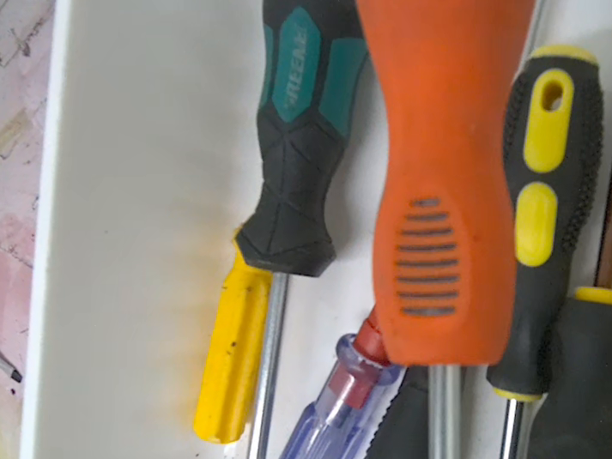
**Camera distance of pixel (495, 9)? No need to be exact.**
Approximately 8 cm

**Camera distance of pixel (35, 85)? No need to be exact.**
Approximately 29 cm

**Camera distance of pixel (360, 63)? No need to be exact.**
Approximately 18 cm

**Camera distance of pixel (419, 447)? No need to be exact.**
Approximately 15 cm

